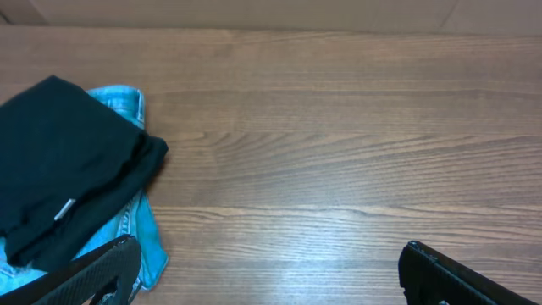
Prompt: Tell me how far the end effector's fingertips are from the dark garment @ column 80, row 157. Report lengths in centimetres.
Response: 33.4 centimetres from the fingertips.

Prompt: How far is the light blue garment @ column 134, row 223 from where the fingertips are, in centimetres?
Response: It measures 30.0 centimetres.

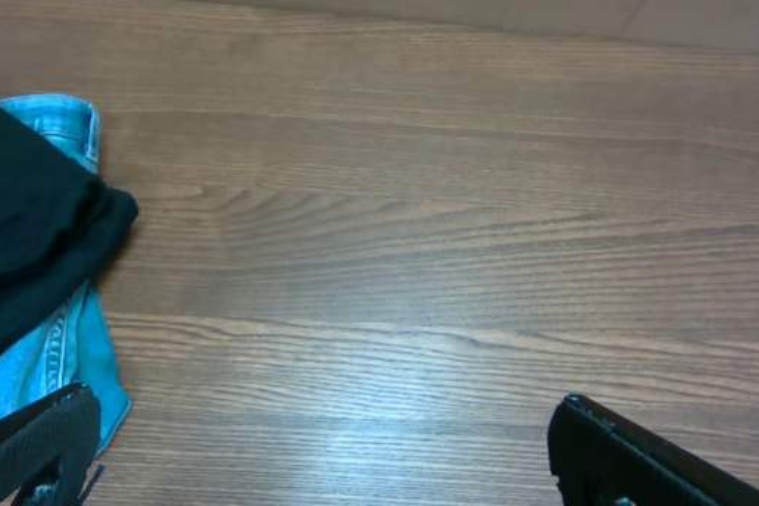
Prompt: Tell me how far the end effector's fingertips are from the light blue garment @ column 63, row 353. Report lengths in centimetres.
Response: 29.1 centimetres from the fingertips.

